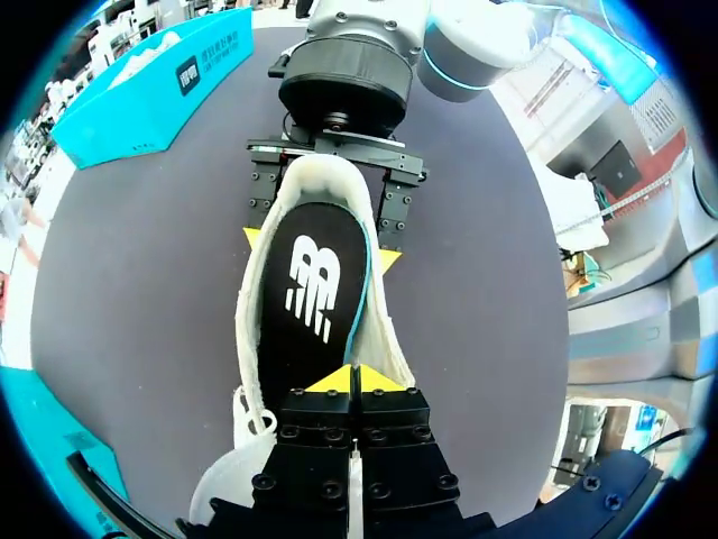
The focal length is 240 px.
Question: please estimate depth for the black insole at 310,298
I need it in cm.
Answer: 11 cm

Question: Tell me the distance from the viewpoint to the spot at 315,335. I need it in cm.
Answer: 11 cm

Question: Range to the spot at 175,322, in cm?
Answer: 17 cm

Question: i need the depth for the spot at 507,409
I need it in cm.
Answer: 21 cm

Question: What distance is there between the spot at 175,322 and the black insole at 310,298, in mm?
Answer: 168 mm

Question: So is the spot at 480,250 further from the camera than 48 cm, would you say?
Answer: no

